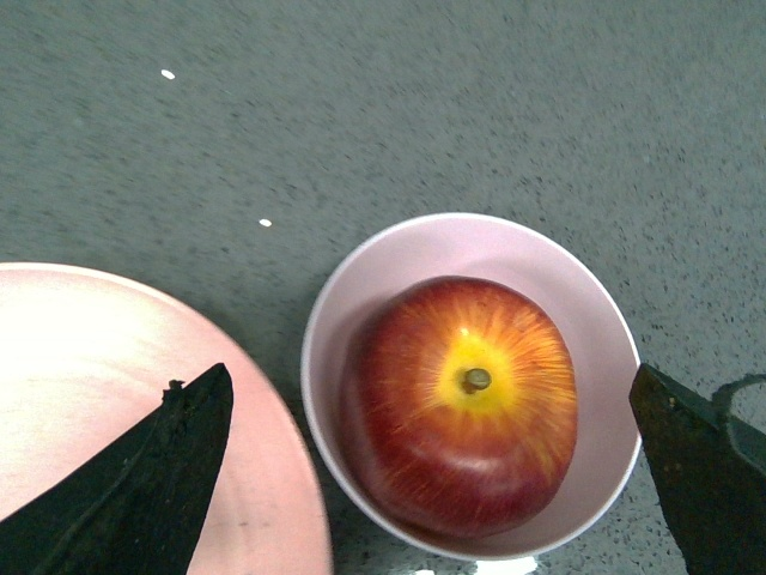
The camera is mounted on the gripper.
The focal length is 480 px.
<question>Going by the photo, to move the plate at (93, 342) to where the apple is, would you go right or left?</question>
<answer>right</answer>
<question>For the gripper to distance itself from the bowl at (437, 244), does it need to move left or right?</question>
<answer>left</answer>
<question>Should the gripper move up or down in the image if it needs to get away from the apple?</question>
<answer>up</answer>
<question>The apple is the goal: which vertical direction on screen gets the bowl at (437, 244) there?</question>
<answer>down</answer>
